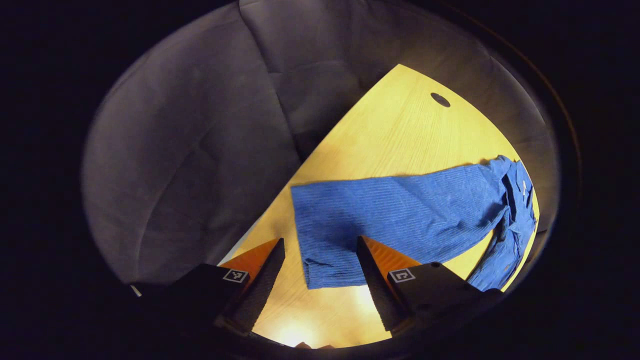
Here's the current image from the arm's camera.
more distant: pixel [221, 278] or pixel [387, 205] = pixel [387, 205]
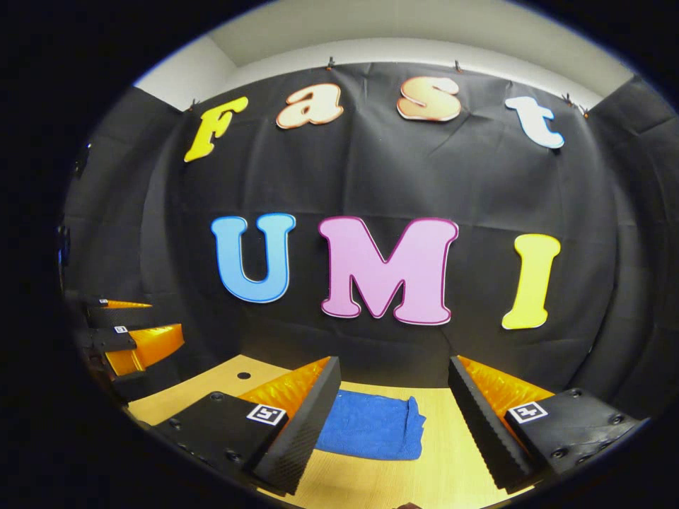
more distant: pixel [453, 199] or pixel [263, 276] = pixel [263, 276]
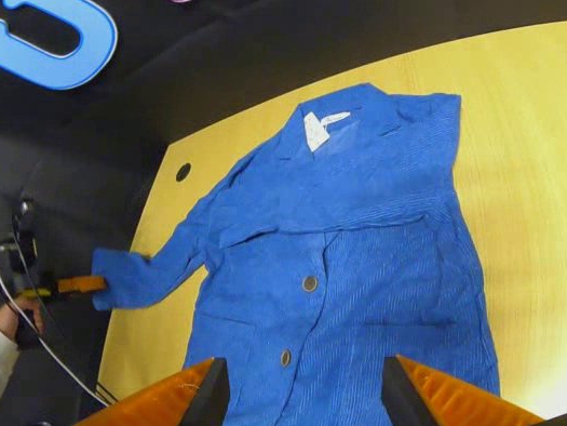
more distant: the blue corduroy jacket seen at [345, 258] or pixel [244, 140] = pixel [244, 140]
